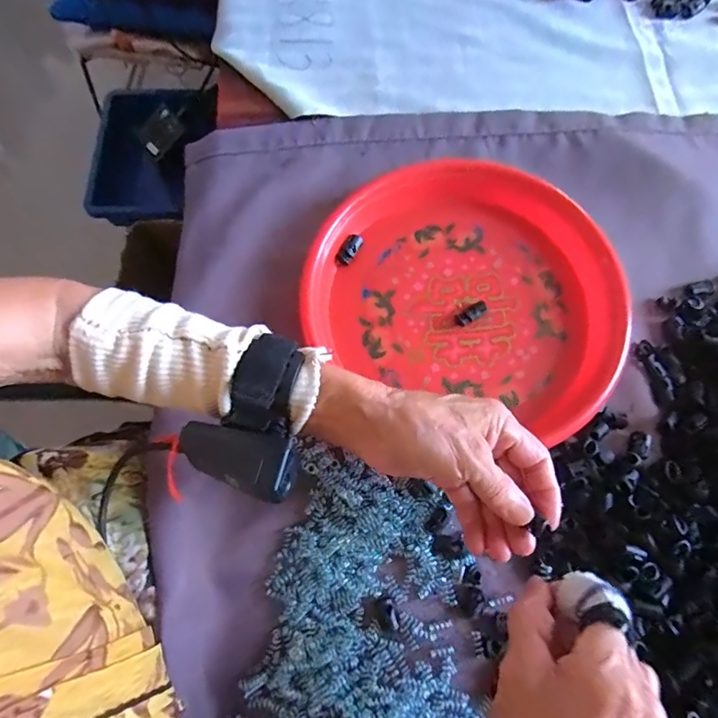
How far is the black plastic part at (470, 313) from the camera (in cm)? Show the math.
Edges: (454, 322), (486, 305)
Real span ~ 3.1 cm
Span in pixels = sqrt((486 - 454)**2 + (322 - 305)**2) = 36 px
Focal length ~ 460 px
Distance from the camera = focal length * real span / span in pixels = 460 * 3.1 / 36 = 39.6 cm
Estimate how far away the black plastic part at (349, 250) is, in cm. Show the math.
Edges: (358, 234), (339, 264)
Real span ~ 3.1 cm
Span in pixels = sqrt((358 - 339)**2 + (264 - 234)**2) = 36 px
Distance from the camera = focal length * real span / span in pixels = 460 * 3.1 / 36 = 39.6 cm
